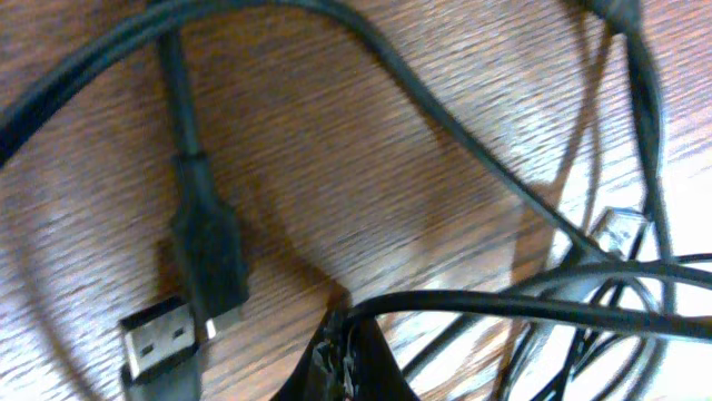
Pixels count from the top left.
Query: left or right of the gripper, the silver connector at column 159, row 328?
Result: Horizontally, the silver connector at column 159, row 328 is offset from the gripper to the left.
